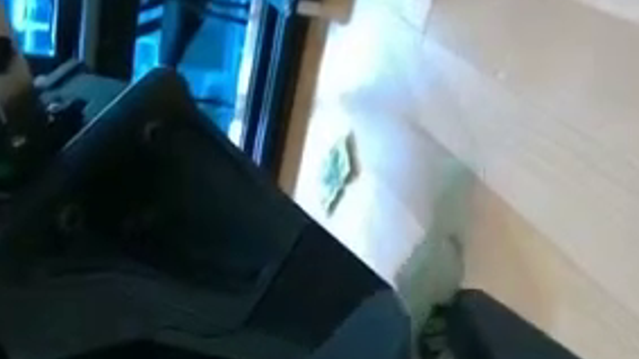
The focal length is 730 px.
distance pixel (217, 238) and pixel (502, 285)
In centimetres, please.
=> 22.2
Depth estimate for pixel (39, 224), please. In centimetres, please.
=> 13.4
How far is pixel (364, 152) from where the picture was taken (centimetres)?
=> 48.3
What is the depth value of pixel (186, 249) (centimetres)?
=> 14.2
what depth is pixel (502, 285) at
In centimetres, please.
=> 33.5
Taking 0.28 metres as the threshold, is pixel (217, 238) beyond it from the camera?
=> no
